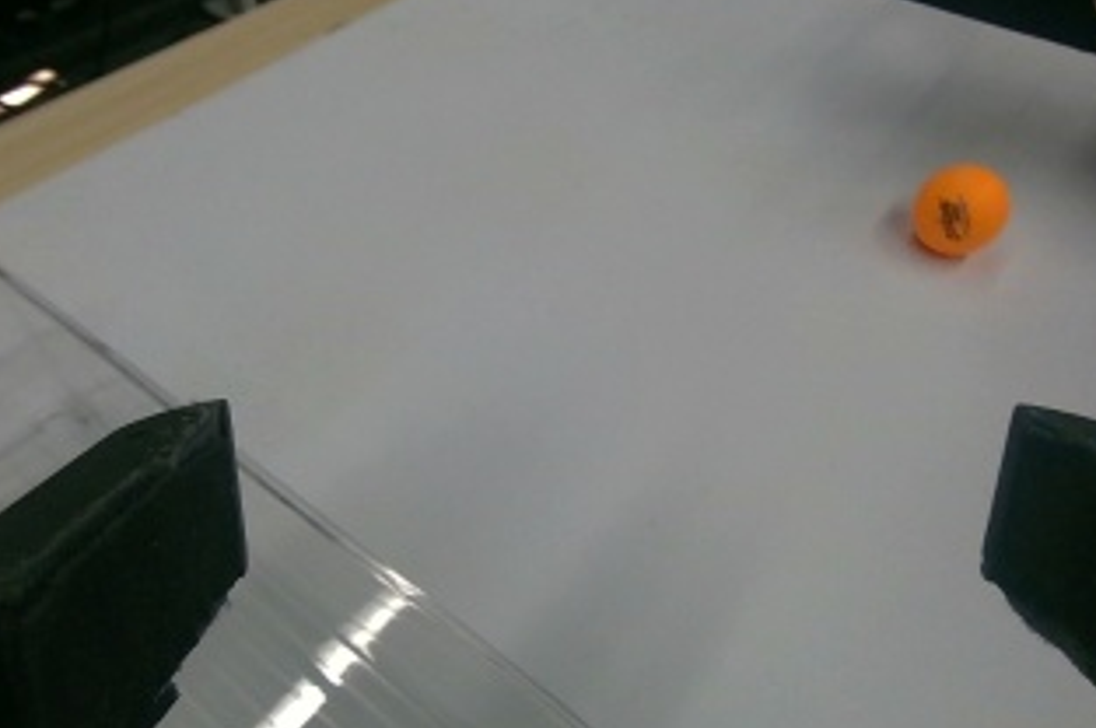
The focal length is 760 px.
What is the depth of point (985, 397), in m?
0.307
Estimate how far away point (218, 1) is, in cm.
177.9
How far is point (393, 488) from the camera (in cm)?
27.1
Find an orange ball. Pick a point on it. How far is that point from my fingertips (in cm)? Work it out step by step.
Where the fingertips would meet: at (611, 428), depth ≈ 11.4 cm
Orange ball: at (961, 208), depth ≈ 32.9 cm
Ahead = object depth - fingertip depth = 32.9 - 11.4 = 21.5 cm
Right of the fingertips ≈ 17.1 cm
Down from the fingertips ≈ -8.2 cm
Straight-line distance = sqrt(ahead^2 + right^2 + down^2) = sqrt(21.5^2 + 17.1^2 + (-8.2)^2) = 28.7 cm
